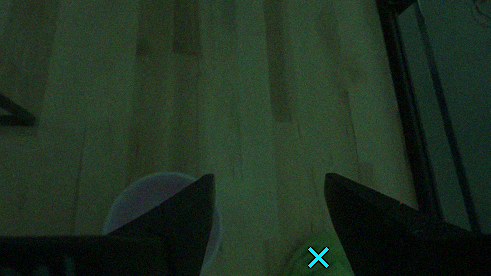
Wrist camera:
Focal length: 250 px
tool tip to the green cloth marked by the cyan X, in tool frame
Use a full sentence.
Using the gripper's own axes, the move from the fingertips to the green cloth marked by the cyan X is 7.0 cm to the right, 16.5 cm down and 11.7 cm forward.

